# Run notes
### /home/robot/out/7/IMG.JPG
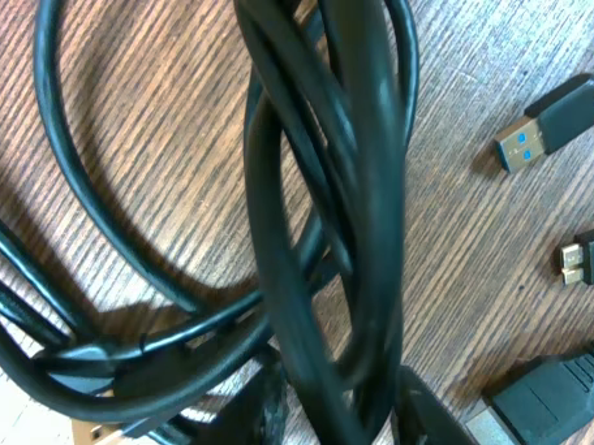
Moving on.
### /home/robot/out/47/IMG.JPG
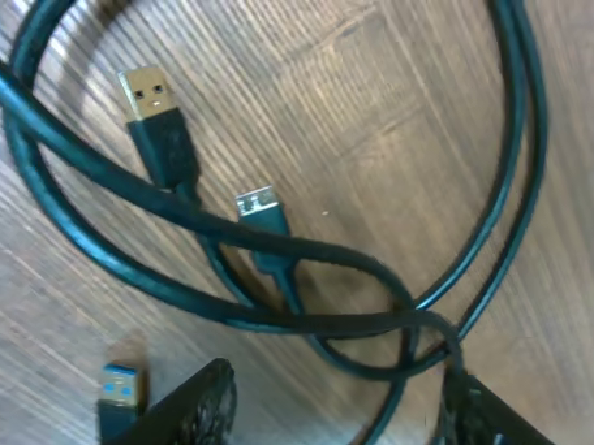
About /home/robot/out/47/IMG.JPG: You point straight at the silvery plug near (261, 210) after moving 2.6 centimetres left and 1.9 centimetres up.
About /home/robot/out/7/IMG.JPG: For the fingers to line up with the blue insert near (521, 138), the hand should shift 5.2 centimetres right.
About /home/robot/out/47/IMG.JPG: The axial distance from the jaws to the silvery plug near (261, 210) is 5.6 centimetres.
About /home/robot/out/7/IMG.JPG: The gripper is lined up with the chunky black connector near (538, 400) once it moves 5.6 centimetres right and 2.2 centimetres down.
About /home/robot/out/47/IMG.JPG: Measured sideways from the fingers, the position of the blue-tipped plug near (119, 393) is 7.4 centimetres left.
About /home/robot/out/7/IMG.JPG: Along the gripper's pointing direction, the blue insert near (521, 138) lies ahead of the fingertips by 5.1 centimetres.
